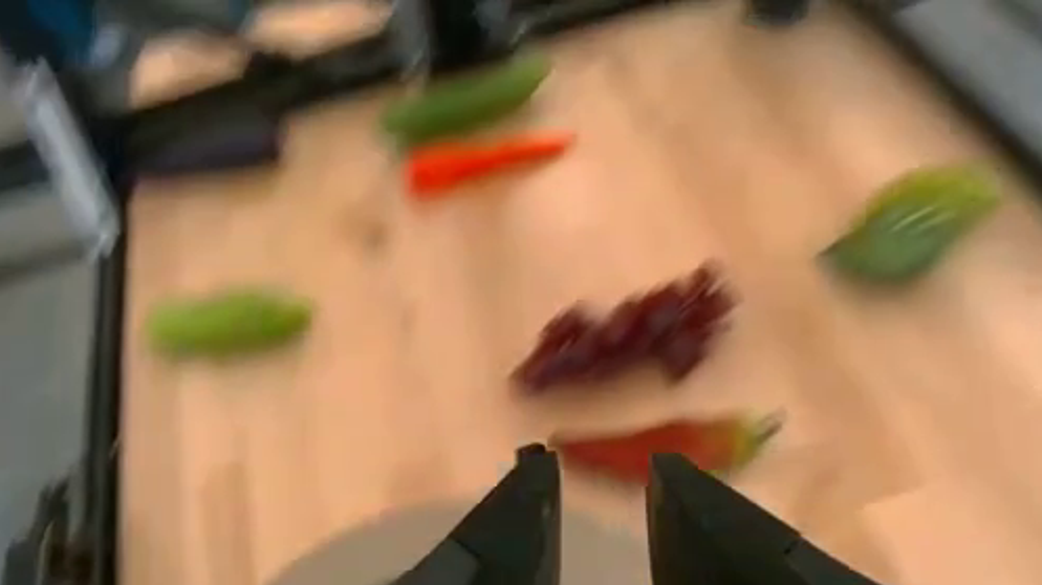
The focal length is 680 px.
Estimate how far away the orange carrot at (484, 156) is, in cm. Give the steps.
Real span ≈ 14.7 cm
Endpoints: (409, 175), (568, 136)
Apparent span = √((568 - 409)² + (175 - 136)²) = 164 px
Depth = focal length × real span / apparent span = 680 × 14.7 / 164 = 61.0 cm
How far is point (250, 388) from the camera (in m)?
0.52
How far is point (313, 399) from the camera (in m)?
0.50
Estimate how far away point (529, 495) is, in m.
0.09
